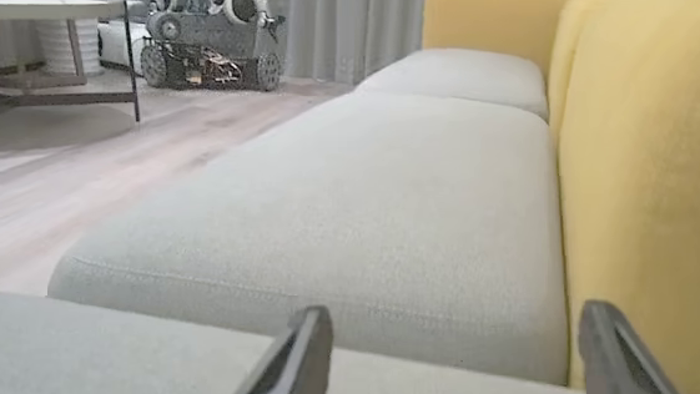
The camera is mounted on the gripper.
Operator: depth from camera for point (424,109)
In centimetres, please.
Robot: ~136.5 centimetres
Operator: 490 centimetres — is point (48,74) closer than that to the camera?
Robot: yes
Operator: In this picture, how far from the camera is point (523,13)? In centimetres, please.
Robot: ~266.9 centimetres
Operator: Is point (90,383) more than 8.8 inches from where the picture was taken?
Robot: yes
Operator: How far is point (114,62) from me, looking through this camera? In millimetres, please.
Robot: ~3699 millimetres
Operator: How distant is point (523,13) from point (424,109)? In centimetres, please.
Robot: ~154.8 centimetres
